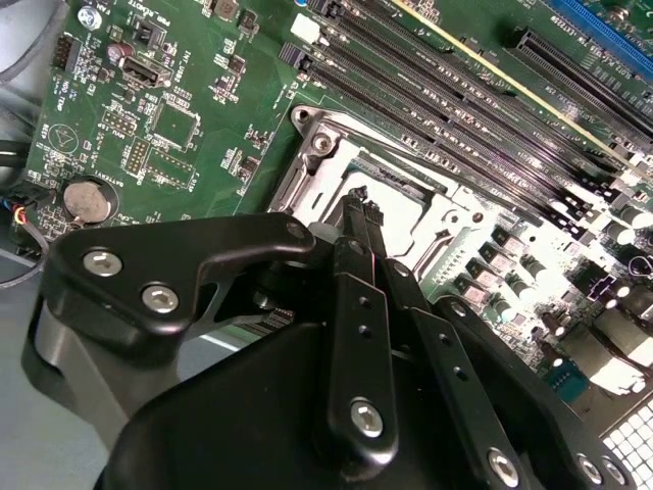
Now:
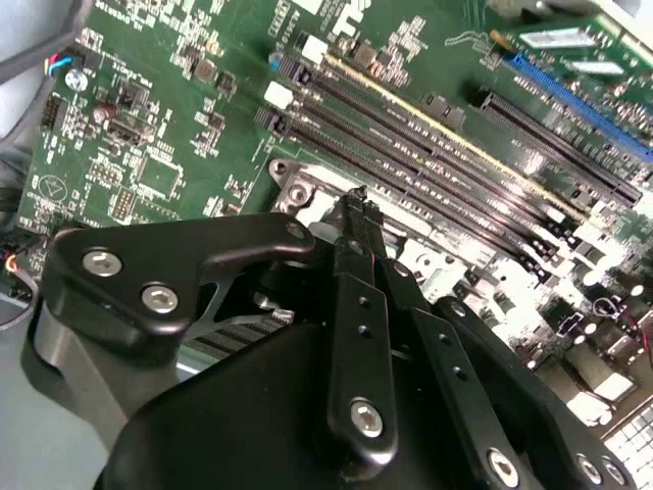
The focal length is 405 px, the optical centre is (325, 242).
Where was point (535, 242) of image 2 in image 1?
[567, 198]
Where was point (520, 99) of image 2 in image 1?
[558, 40]
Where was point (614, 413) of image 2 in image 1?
[647, 381]
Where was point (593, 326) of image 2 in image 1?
[626, 289]
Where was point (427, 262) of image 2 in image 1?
[454, 219]
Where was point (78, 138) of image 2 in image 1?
[90, 82]
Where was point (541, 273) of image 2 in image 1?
[574, 230]
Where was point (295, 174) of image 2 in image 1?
[319, 121]
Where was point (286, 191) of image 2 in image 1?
[308, 141]
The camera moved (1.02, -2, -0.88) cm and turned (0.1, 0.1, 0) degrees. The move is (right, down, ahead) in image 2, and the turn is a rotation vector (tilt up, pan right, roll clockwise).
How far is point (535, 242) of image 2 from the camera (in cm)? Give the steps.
In image 1: (567, 198)
Lens distortion: small
Corrected for the turn = (567, 198) rotated by (-0.1, -0.1, 0) degrees = (566, 199)
Parallax in y = 199 - 242 = -43 px
Pixels from centre = 199 - 242 = -43 px
Depth = (focal length * move down - pixels from centre * move ahead) / parallax = (405 * (-2) - (-43) * (-0.88)) / (-43) = (-810 - 37.84) / (-43) = -847.84 / (-43) = 19.7 cm
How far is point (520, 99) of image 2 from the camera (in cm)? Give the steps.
In image 1: (558, 40)
Lens distortion: small
Corrected for the turn = (558, 40) rotated by (-0.1, -0.1, 0) degrees = (557, 41)
Parallax in y = 41 - 99 = -58 px
Pixels from centre = 41 - 242 = -201 px
Depth = (focal length * move down - pixels from centre * move ahead) / parallax = (405 * (-2) - (-201) * (-0.88)) / (-58) = (-810 - 176.88) / (-58) = -986.88 / (-58) = 17.0 cm
